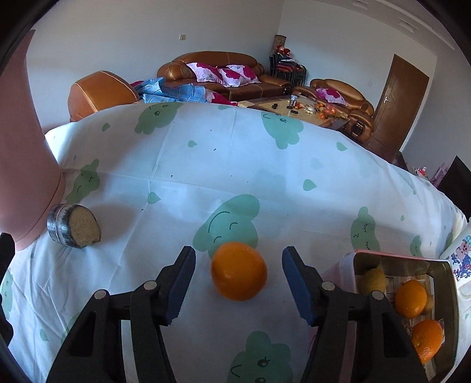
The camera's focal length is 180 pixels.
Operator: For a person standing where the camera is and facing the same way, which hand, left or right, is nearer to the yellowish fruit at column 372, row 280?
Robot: right
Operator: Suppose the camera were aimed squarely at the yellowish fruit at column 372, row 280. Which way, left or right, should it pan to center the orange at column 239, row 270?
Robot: left
